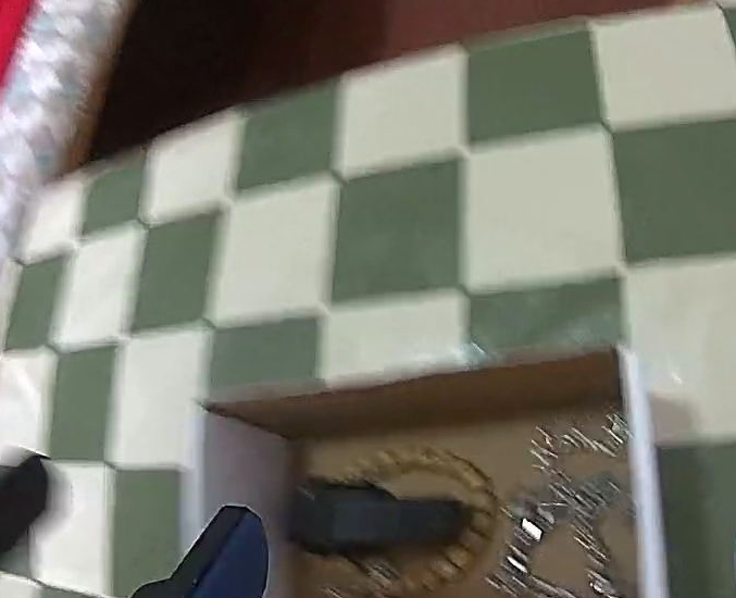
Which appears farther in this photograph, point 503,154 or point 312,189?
point 312,189

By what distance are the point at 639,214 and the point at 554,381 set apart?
0.344 ft

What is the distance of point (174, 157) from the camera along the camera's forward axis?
1.502 ft

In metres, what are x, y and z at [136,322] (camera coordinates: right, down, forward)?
(-0.151, 0.013, 0.418)

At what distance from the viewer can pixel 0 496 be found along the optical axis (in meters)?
0.136

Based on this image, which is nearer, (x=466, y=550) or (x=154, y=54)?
(x=466, y=550)

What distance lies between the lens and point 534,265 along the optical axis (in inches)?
12.30

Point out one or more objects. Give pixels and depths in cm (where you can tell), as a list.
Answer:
- black band [376, 518]
- green-and-cream checkered tablecloth [539, 184]: 32.6 cm
- cardboard box [643, 521]

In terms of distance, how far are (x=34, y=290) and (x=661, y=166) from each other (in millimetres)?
452

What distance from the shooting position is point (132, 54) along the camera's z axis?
1363 mm

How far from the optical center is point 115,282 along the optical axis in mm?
441

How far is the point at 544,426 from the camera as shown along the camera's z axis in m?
0.282

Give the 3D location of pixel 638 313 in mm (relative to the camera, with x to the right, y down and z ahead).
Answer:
(120, 6, 282)

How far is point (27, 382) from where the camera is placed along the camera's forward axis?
17.88 inches

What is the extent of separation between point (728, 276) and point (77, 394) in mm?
398

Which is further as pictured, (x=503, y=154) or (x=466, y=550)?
(x=503, y=154)

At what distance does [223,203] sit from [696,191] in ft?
0.914

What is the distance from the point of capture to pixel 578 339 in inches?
11.41
